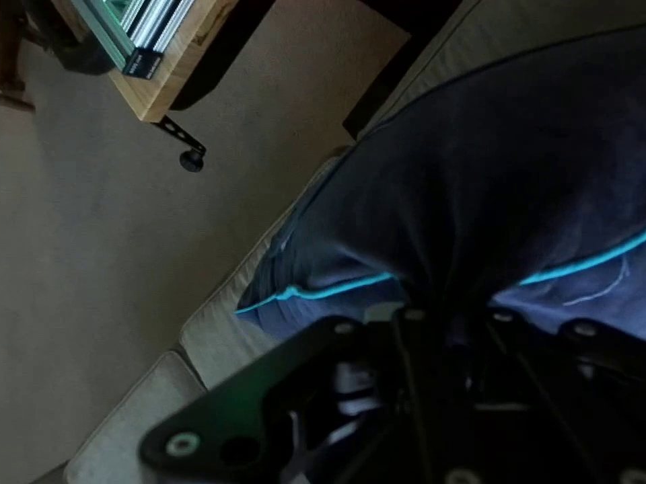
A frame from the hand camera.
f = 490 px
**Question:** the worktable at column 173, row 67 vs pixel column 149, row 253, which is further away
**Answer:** pixel column 149, row 253

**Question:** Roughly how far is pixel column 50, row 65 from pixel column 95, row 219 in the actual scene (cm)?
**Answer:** 64 centimeters

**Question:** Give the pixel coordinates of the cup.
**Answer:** I'd need a view that shows the cup, and this one doesn't.

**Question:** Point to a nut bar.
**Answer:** I don't see any nut bar in this image.

